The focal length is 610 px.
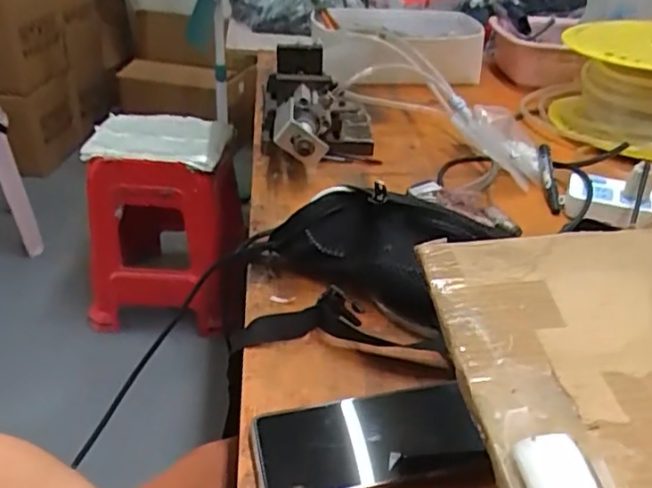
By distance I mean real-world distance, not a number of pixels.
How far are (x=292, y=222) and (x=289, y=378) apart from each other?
6.25 inches

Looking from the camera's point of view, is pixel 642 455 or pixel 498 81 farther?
pixel 498 81

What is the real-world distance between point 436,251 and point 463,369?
113mm

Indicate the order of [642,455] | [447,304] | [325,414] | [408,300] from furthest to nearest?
1. [408,300]
2. [325,414]
3. [447,304]
4. [642,455]

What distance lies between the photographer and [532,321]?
0.319 m

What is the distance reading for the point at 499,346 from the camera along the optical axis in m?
0.300

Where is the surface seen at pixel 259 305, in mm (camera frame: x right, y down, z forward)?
(-59, 55, 550)

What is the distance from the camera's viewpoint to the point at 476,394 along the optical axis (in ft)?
0.900

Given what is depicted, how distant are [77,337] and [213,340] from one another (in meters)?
0.656

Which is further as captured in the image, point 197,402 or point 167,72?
point 167,72

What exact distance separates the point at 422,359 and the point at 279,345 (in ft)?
0.384

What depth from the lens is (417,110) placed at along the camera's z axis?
0.932m

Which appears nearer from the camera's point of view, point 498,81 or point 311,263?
point 311,263

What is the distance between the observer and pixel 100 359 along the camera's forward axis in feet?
6.770

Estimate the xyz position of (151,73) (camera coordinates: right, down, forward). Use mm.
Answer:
(-732, -717, 2712)

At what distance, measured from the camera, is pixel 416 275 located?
530mm

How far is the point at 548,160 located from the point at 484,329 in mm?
520

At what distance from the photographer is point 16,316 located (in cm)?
210.4

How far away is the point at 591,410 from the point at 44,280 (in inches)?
82.33

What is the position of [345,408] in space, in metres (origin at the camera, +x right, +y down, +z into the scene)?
(0.014, 0.118, 0.436)

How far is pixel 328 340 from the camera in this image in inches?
20.03

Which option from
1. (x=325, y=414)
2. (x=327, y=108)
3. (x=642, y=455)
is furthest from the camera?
(x=327, y=108)

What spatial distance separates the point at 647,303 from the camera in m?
0.332
